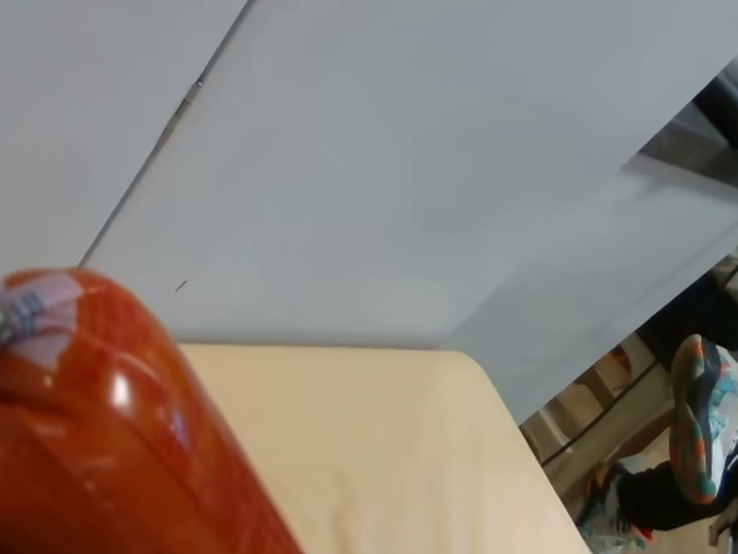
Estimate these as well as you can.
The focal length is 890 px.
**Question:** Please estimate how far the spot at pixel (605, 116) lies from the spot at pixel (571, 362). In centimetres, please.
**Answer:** 53.0 centimetres.

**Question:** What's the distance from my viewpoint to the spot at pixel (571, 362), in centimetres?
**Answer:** 116.3 centimetres.

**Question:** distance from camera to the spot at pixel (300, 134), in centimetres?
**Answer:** 53.7 centimetres.

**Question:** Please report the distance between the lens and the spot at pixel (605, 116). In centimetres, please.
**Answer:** 69.6 centimetres.

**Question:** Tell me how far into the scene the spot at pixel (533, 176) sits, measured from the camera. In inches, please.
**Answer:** 28.2 inches.

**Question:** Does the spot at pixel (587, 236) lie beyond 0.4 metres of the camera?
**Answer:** Yes.

